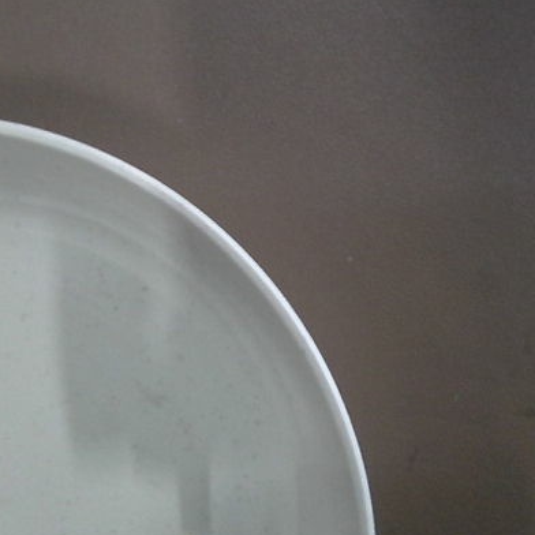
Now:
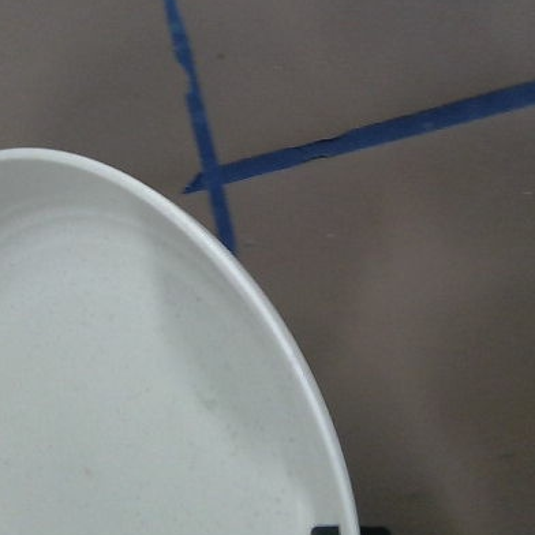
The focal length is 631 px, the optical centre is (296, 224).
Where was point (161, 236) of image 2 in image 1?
moved
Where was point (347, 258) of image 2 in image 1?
out of view
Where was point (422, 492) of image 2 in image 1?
out of view
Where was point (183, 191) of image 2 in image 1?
out of view
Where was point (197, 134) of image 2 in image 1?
out of view
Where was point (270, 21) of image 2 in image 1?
out of view
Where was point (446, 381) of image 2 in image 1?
out of view
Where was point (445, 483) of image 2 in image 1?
out of view
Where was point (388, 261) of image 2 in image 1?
out of view
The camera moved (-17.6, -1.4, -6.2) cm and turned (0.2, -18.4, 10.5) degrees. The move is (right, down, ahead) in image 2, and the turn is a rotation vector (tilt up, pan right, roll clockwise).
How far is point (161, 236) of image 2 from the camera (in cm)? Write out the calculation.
Match in image 1: it moved, so can't triangulate
Depth by eye: about 18.6 cm
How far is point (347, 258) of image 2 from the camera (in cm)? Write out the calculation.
Match in image 1: out of view, so can't triangulate
Depth by eye: about 30.3 cm
